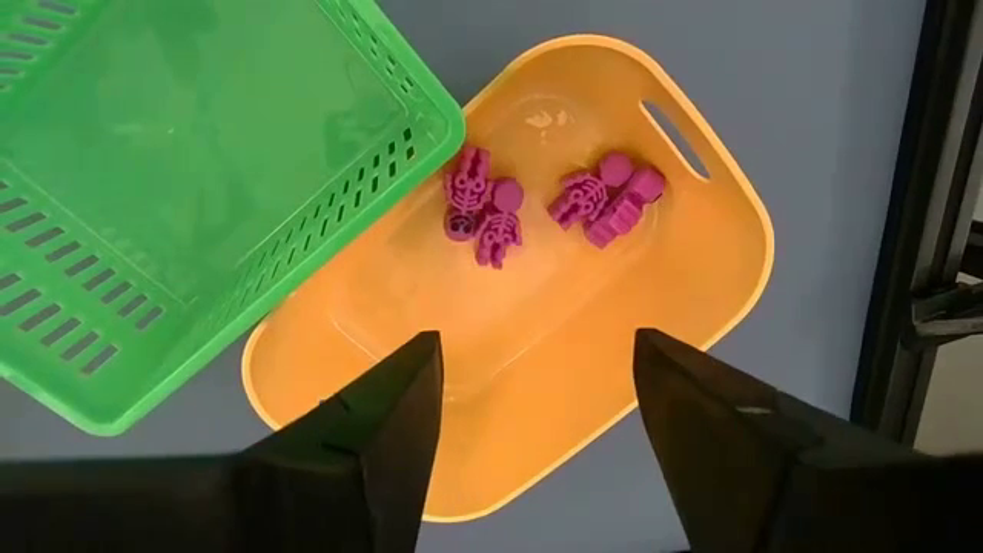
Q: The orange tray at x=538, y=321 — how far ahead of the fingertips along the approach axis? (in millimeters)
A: 97 mm
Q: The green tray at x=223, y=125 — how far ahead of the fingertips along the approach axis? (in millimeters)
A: 88 mm
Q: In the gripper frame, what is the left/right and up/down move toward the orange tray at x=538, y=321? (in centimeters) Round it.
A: right 1 cm and down 4 cm
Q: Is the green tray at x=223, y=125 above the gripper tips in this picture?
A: yes
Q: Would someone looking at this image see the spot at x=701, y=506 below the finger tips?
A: yes
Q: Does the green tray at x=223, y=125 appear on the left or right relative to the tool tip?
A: left
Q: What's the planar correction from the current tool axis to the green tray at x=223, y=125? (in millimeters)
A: left 104 mm and up 43 mm
